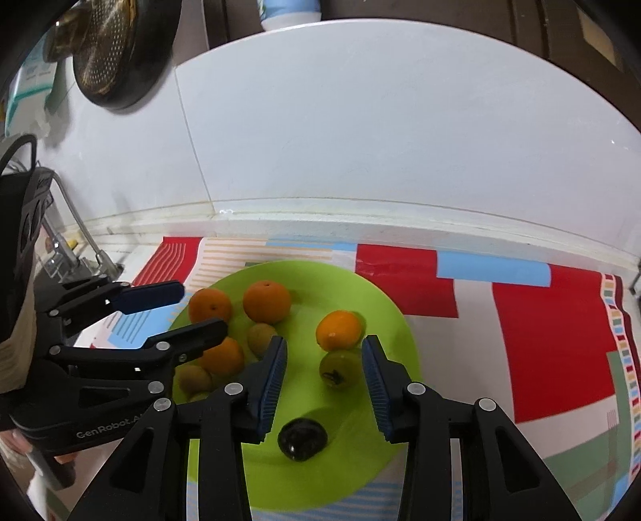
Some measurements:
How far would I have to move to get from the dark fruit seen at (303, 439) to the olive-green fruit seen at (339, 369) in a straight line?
2.1 in
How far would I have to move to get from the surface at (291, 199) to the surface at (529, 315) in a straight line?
11.3 in
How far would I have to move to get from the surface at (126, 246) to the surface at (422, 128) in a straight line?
19.9 in
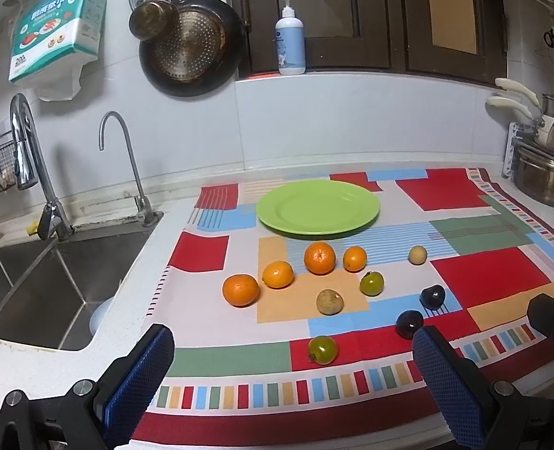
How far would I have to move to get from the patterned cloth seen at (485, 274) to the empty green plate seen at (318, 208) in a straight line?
12.2 in
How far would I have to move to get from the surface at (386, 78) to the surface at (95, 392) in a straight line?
26.8 in
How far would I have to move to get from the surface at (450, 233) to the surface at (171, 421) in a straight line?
18.3 in
